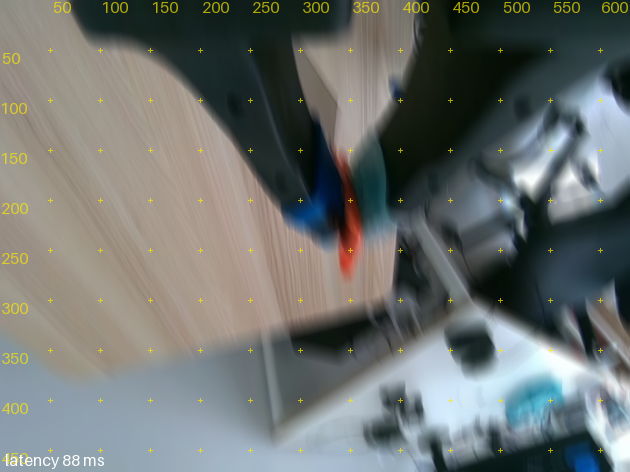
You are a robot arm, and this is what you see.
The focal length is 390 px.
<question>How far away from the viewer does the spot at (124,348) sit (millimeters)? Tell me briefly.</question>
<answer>Somewhere near 637mm.</answer>
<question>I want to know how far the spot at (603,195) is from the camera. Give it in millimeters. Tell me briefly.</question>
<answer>Looks like 1817mm.</answer>
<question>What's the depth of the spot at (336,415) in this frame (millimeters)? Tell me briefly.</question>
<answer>Roughly 1058mm from the viewpoint.</answer>
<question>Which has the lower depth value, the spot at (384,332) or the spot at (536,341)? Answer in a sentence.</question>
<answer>It looks like the spot at (536,341) is nearer.</answer>
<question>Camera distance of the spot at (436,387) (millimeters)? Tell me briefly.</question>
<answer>1069mm.</answer>
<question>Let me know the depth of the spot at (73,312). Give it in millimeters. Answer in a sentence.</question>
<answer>Its depth is about 550mm.</answer>
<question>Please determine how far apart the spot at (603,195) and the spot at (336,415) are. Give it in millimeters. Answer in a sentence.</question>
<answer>The distance is about 1686mm.</answer>
